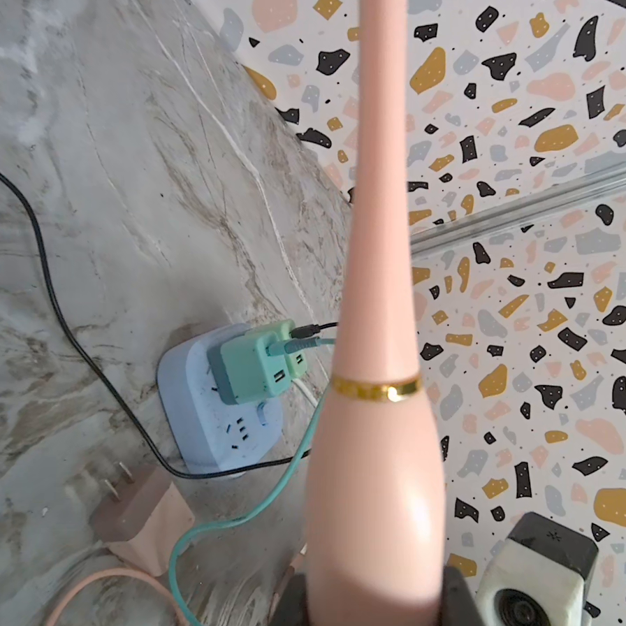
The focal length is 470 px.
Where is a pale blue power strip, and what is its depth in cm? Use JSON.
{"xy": [223, 434], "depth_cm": 32.7}
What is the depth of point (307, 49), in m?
0.562
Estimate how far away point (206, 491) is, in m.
0.343
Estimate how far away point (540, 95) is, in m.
0.660
